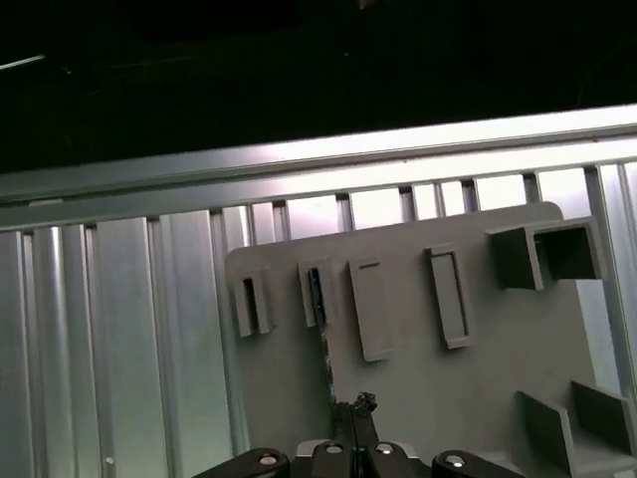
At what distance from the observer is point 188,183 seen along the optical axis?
0.807ft

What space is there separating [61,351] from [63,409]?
0.04 m

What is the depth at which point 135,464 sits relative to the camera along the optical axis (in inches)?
9.18

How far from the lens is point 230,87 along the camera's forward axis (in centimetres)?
101.2

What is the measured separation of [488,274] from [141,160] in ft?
0.73

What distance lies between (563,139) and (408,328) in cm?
16.1

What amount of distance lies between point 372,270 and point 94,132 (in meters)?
1.02

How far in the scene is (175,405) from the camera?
23.5 cm

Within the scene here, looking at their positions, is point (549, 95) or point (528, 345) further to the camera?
point (549, 95)

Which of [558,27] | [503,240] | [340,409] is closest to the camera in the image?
[340,409]

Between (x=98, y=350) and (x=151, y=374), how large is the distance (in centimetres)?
3.6

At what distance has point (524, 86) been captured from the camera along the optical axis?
104.4cm

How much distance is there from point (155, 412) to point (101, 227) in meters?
0.12

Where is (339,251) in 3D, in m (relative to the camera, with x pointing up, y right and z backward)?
(-0.004, 0.014, -0.235)

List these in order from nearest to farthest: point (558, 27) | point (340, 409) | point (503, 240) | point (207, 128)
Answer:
1. point (340, 409)
2. point (503, 240)
3. point (207, 128)
4. point (558, 27)

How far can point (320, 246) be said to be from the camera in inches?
9.28

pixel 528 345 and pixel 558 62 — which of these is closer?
pixel 528 345

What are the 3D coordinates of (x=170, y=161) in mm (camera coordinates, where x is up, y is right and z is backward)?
(51, -90, -241)

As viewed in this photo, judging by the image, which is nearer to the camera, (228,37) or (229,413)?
(229,413)

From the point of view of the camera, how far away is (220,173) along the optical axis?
24.5 centimetres

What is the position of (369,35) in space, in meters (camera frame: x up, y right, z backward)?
(0.556, 0.140, -1.042)

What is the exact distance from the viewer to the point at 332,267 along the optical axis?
0.769ft

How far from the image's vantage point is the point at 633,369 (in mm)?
239
